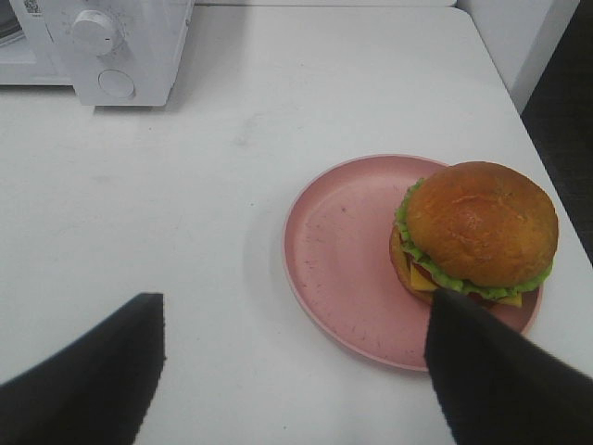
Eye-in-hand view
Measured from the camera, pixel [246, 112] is 20.9 inches away.
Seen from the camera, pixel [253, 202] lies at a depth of 17.7 inches.
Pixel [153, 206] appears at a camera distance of 17.5 inches.
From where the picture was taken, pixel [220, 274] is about 15.7 inches away.
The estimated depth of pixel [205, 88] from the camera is 21.9 inches.
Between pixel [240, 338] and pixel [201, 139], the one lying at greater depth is pixel [201, 139].
